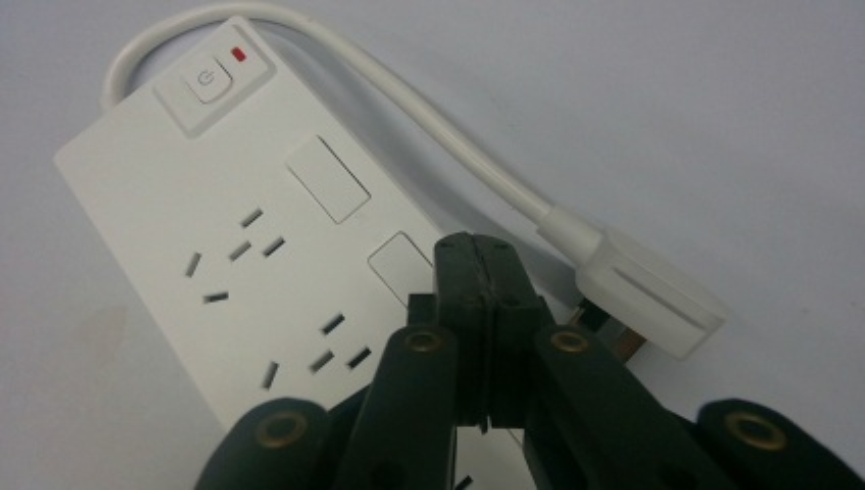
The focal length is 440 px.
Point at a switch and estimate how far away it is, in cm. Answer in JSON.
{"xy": [205, 76], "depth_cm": 15.0}
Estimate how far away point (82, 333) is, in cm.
16.1
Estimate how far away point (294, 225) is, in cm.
13.6
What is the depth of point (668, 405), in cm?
13.5
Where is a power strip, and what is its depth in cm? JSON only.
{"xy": [268, 237], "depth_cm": 13.6}
